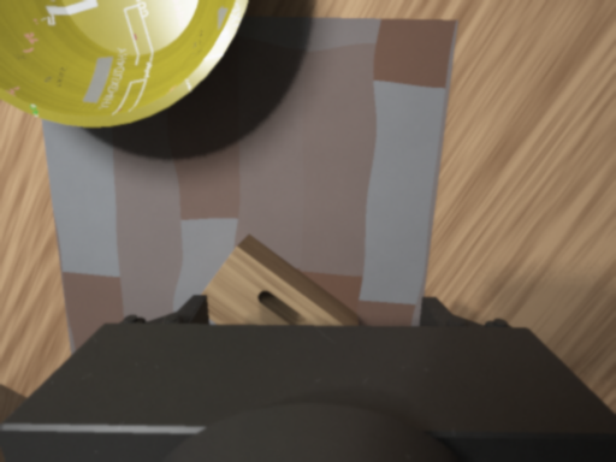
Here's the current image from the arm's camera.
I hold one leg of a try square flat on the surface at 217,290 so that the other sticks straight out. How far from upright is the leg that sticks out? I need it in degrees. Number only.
0
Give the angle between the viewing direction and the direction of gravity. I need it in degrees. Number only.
14
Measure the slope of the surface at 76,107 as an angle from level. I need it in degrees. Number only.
60
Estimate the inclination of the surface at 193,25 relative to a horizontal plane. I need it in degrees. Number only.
44
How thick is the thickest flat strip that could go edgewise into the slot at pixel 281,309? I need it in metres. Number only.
0.009
